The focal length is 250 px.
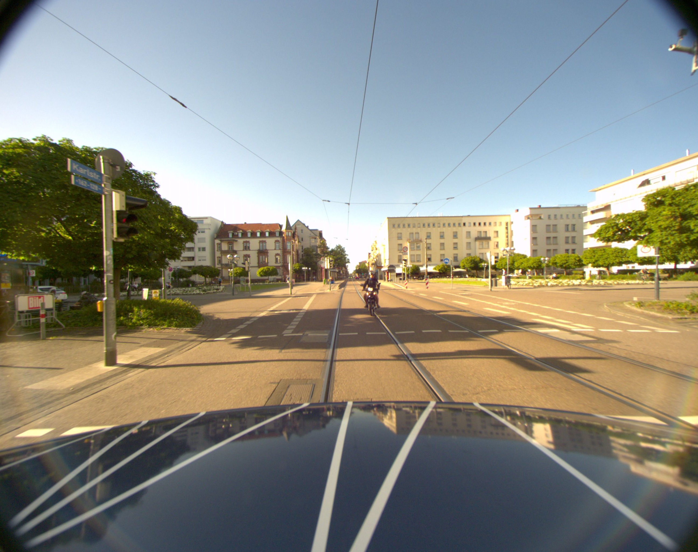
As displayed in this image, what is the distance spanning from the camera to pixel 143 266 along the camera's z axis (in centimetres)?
952

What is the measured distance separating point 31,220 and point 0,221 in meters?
0.46

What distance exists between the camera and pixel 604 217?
48889mm

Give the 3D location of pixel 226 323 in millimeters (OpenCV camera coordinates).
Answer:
(-4923, 1767, 9713)

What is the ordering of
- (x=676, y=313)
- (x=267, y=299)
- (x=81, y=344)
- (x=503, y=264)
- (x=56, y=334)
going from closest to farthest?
(x=81, y=344) → (x=56, y=334) → (x=676, y=313) → (x=267, y=299) → (x=503, y=264)

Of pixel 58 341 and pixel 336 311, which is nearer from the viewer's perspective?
pixel 58 341

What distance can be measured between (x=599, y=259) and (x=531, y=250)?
3387 cm

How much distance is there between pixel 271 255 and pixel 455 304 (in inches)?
2661

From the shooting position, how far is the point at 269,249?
73.1 metres

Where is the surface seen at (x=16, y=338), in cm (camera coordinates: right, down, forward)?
(-927, 165, 679)

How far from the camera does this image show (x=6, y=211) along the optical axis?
5.76 metres

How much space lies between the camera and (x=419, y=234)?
72.4 metres

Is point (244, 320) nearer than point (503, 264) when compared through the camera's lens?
Yes

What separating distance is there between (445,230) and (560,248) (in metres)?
29.2

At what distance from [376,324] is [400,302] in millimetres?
6491

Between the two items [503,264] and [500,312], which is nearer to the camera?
[500,312]

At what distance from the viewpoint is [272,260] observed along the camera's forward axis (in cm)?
7318

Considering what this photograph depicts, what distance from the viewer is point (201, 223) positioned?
74023 millimetres

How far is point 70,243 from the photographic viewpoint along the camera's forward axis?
827cm

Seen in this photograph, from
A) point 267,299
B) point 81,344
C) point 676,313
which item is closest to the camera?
point 81,344

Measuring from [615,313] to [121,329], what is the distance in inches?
676

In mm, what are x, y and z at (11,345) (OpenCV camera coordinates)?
(-8524, 1671, 6167)

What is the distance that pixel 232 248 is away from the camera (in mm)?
73557
